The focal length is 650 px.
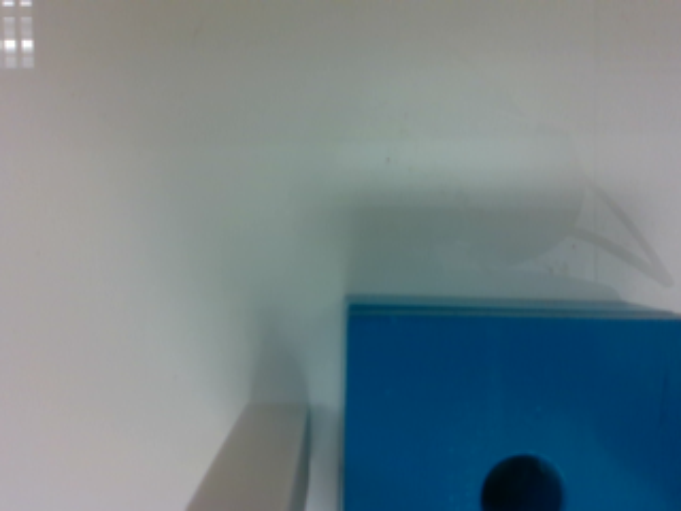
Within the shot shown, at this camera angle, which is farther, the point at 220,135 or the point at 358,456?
the point at 220,135

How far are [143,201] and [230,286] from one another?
0.027m

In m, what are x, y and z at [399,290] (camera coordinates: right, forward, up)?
(0.013, 0.150, -0.008)

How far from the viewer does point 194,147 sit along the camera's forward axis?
14.5 centimetres

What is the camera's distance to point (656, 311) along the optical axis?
145 mm

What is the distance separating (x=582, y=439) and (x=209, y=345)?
0.080m

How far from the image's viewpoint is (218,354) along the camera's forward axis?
0.487ft

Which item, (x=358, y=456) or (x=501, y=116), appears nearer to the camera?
(x=358, y=456)

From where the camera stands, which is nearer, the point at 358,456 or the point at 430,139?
the point at 358,456

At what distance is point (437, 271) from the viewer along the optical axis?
0.491 feet

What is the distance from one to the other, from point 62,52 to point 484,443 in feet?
0.392

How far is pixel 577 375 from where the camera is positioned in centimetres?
12.4

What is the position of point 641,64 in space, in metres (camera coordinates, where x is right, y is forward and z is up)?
(0.068, 0.149, 0.043)

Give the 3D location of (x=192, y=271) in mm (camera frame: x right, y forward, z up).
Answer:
(-34, 147, -4)

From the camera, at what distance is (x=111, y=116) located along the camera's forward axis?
0.472ft

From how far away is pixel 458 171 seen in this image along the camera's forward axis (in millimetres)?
149

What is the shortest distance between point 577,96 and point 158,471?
0.418 feet

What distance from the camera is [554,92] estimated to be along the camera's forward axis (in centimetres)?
14.8

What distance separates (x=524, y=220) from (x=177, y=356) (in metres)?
0.085

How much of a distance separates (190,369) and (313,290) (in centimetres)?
3.3

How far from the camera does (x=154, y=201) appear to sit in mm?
146
